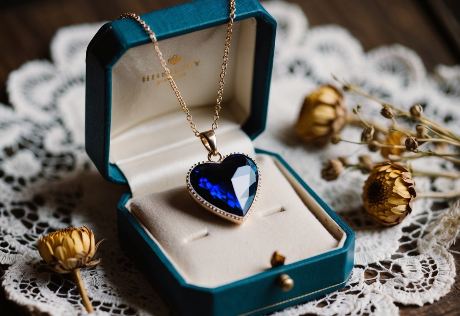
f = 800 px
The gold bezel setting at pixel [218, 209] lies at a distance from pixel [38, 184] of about 7.8 centimetres.
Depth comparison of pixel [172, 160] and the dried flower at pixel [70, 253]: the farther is pixel [172, 160].
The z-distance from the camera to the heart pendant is 25.6 centimetres.
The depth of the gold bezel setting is 25.4 centimetres.
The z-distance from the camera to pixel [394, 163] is 26.8 centimetres.
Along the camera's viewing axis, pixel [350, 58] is 35.1 centimetres out.
